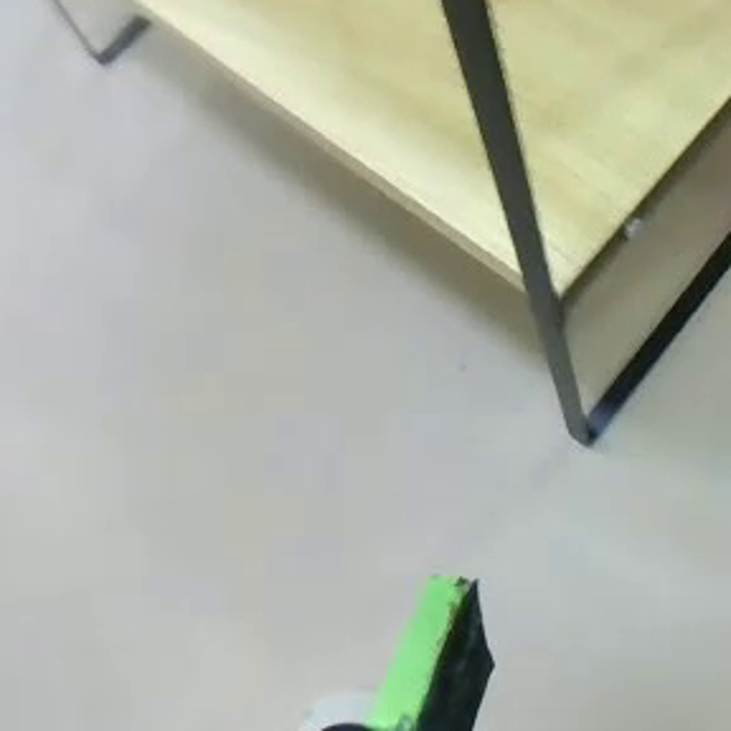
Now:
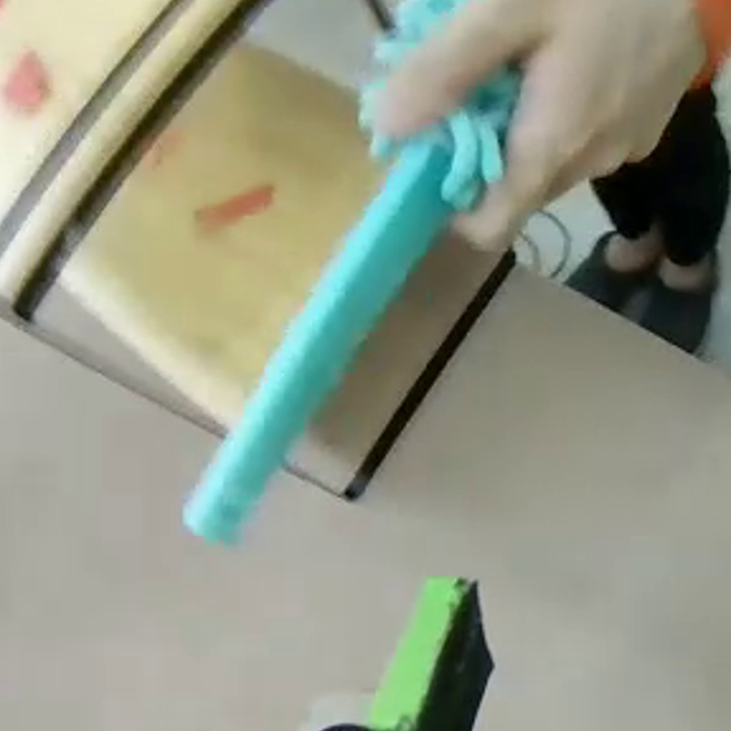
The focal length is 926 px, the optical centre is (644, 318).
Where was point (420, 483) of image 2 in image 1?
[644, 429]
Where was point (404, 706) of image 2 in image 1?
on the gripper
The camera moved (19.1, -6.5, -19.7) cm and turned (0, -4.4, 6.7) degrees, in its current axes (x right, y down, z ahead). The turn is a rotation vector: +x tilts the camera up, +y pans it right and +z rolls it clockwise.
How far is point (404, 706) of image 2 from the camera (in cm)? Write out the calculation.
In image 1: it moves with the camera, so can't triangulate
Depth by eye ≈ 10.5 cm
